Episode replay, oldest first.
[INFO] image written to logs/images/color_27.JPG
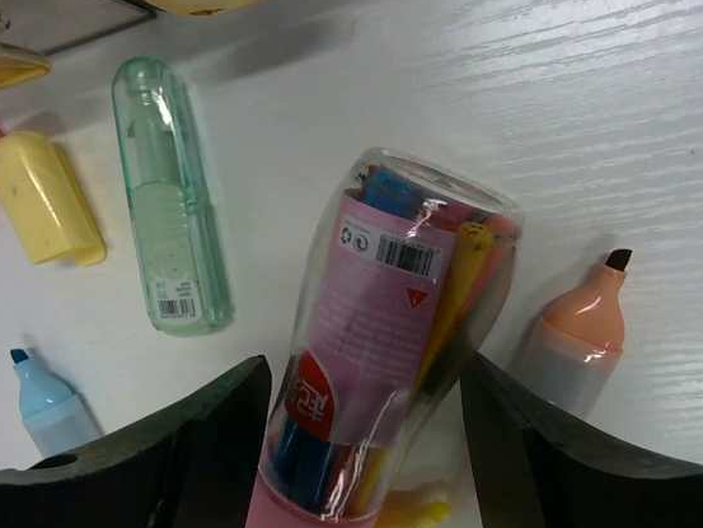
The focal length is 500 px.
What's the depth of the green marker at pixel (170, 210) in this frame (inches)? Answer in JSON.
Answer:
{"result_in": 6.2}
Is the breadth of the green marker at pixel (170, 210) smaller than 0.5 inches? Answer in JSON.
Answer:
{"result": false}
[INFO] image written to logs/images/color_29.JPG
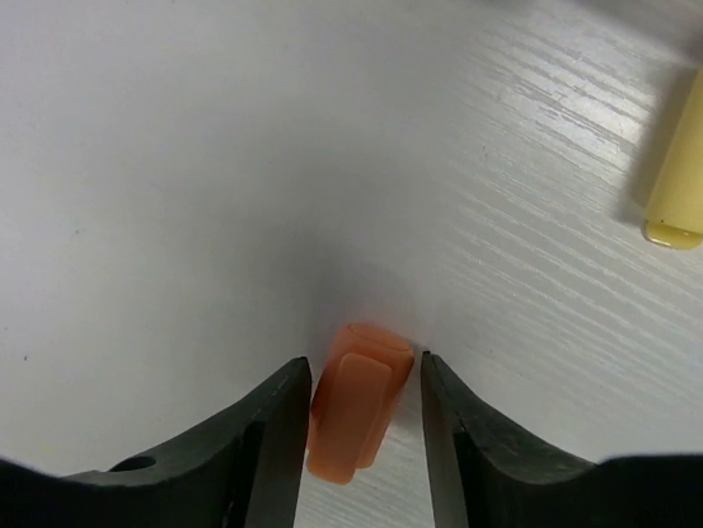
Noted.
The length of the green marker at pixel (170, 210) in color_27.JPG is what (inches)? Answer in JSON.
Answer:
{"result_in": 3.4}
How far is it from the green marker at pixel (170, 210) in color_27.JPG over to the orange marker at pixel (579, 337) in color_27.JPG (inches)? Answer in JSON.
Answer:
{"result_in": 5.1}
